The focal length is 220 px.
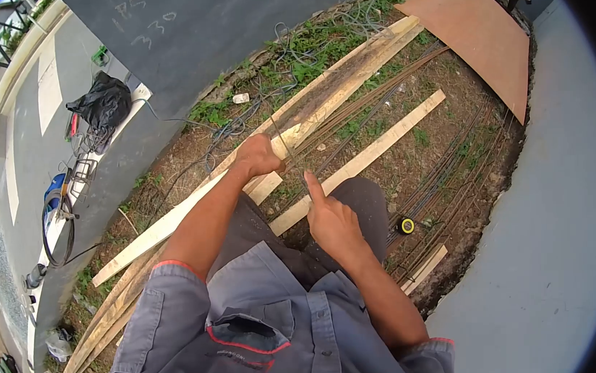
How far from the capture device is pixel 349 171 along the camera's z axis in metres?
0.82

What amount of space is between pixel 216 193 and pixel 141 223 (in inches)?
27.95

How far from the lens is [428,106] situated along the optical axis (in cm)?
89.7

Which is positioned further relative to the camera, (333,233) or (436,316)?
(436,316)

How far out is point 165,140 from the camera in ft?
2.52

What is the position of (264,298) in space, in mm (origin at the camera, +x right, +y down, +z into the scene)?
(-69, 239, 433)

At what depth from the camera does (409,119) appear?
87.6 centimetres

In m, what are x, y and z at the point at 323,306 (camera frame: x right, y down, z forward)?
(0.043, 0.189, 0.315)

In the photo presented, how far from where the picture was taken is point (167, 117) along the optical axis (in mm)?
675

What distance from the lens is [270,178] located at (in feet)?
2.57

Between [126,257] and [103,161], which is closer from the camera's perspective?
[103,161]

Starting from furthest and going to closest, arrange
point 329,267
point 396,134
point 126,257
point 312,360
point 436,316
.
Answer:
1. point 396,134
2. point 126,257
3. point 436,316
4. point 329,267
5. point 312,360

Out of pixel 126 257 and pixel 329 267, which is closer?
pixel 329 267

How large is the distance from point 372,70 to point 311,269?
89.4cm

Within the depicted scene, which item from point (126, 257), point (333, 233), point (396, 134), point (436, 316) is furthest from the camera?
point (396, 134)

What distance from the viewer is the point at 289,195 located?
2.681 feet

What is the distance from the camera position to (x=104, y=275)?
0.66 metres

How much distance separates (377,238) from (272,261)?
0.903 ft

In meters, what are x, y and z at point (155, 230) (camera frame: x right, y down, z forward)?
(-0.439, 0.134, 0.578)

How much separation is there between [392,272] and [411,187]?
0.37m

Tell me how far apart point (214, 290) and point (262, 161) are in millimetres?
320

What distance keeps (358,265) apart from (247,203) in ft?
1.33

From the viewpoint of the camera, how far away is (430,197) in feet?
2.89
